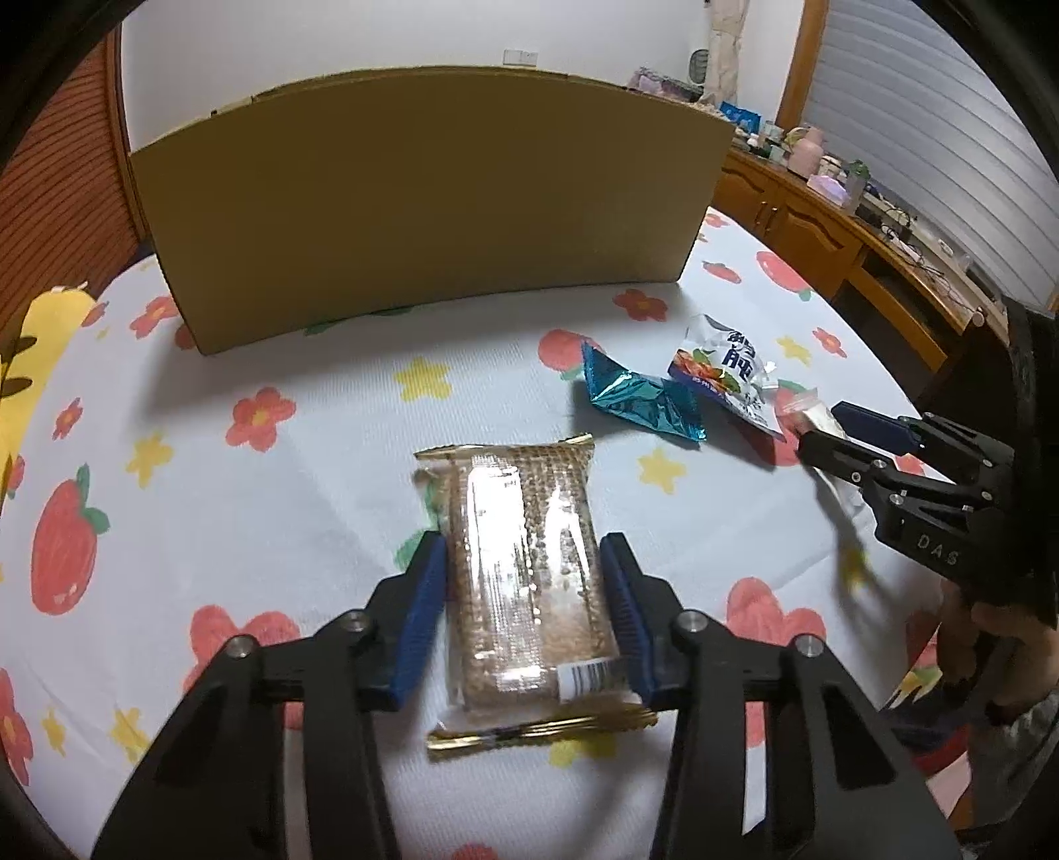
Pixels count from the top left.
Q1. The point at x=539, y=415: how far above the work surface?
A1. 0.000 m

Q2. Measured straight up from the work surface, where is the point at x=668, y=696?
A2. 0.050 m

